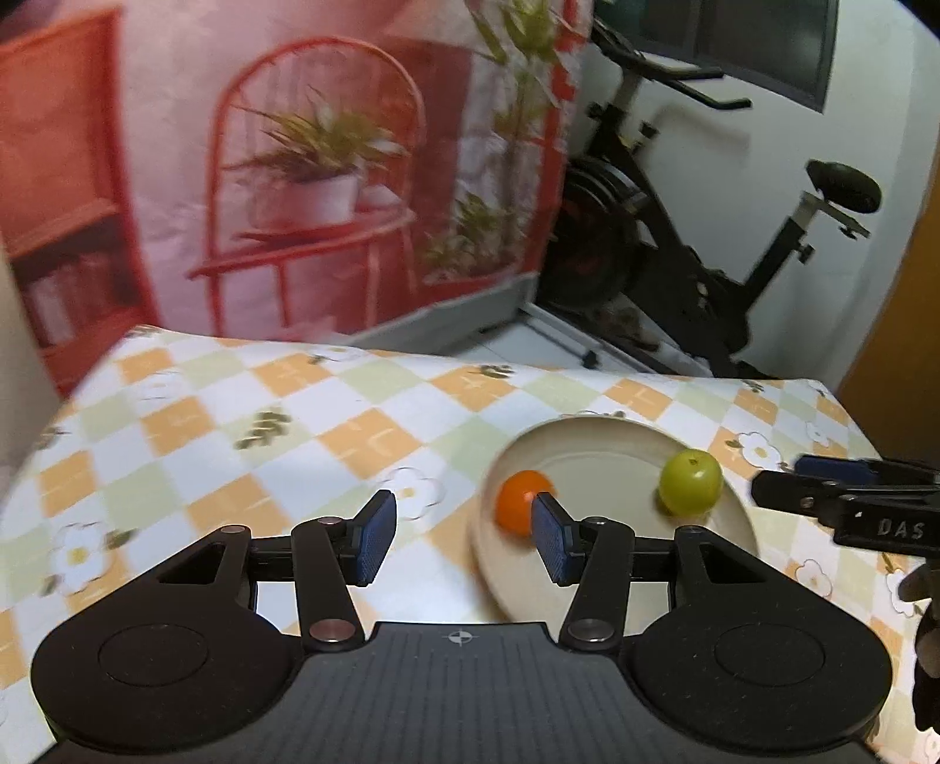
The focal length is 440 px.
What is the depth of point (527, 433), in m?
0.299
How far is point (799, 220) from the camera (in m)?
0.763
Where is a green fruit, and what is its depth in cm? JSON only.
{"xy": [690, 478], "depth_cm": 26.4}
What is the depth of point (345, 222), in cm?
73.8
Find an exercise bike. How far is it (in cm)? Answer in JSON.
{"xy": [598, 258], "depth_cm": 122.1}
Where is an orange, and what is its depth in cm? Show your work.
Pixel: (514, 502)
Opposite edges: (505, 529), (538, 471)
Apparent size = √((538 - 505)² + (529 - 471)²) = 67 px
Real size ≈ 4.0 cm
Depth = focal length · real size / apparent size = 440 · 4.0 / 67 = 26.3 cm
